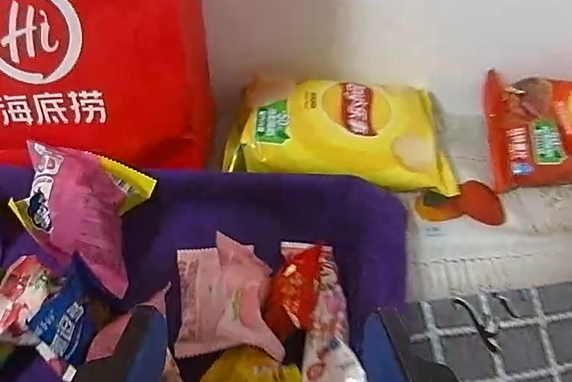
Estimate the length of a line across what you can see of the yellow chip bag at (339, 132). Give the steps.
Actual size ≈ 16.8 cm
Edges: (242, 123), (442, 143)
Apparent size = √((442 - 242)² + (143 - 123)²) = 201 px
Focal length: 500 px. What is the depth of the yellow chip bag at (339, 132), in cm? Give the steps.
Depth = focal length × actual size / apparent size = 500 × 16.8 / 201 = 41.8 cm
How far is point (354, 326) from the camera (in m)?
0.284
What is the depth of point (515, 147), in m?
0.398
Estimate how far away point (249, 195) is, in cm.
37.0
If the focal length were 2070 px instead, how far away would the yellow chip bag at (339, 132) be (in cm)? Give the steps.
Depth = focal length × actual size / apparent size = 2070 × 16.8 / 201 = 173.0 cm
